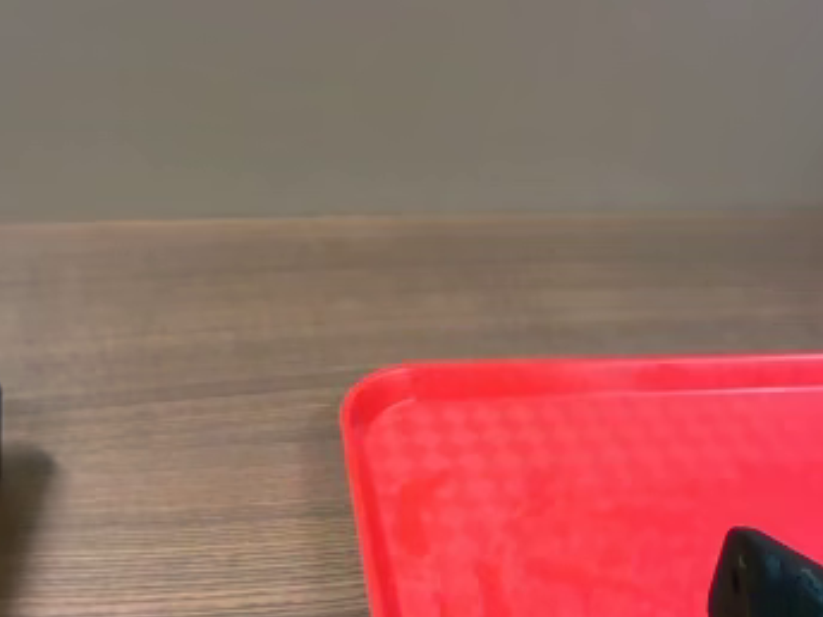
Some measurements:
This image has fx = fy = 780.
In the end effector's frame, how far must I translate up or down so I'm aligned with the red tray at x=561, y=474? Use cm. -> Move the gripper 16.0 cm down.
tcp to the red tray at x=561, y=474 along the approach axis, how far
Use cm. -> Still 21.8 cm.
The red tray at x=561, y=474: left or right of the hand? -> I'm going with right.
